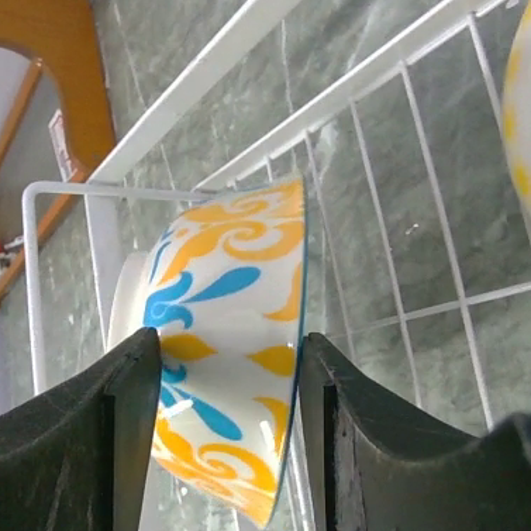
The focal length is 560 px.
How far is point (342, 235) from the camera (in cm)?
27.8
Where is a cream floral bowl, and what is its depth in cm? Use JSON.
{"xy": [220, 282], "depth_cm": 15.0}
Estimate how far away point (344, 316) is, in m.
0.28
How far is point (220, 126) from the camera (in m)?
0.36
